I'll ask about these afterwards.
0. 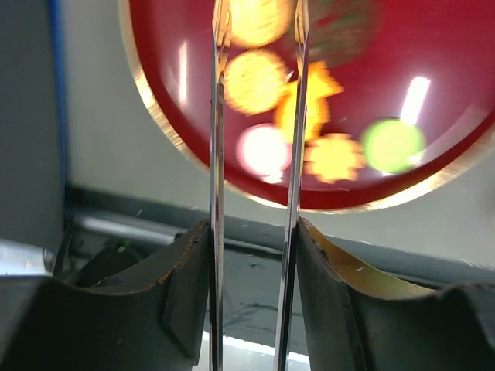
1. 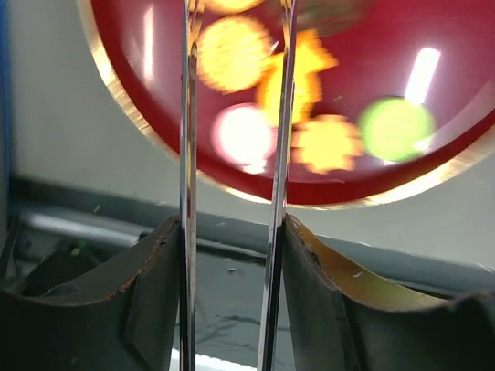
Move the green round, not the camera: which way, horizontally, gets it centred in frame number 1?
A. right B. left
B

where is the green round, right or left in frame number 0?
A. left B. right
B

